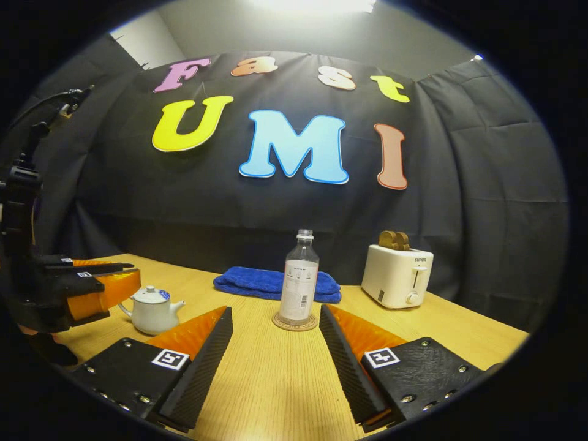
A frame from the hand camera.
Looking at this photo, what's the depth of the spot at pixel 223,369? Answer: The depth of the spot at pixel 223,369 is 159 mm.
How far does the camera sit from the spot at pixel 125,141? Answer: The depth of the spot at pixel 125,141 is 514 mm.
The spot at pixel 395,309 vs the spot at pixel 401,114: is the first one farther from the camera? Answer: No
